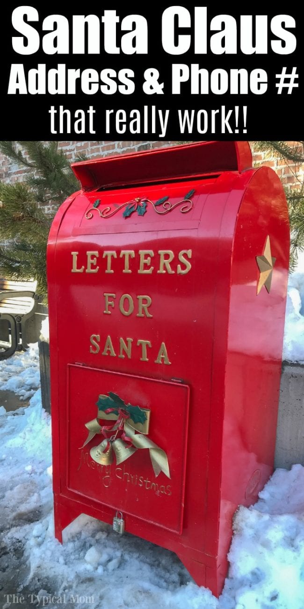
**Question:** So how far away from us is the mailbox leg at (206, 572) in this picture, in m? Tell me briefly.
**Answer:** About 1.23 m from the camera.

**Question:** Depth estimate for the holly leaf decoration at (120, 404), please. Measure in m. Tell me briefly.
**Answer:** Estimated at 1.29 m.

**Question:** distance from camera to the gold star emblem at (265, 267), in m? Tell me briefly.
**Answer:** About 1.27 m.

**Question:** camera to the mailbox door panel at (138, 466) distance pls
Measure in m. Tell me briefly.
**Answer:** Estimated at 1.30 m.

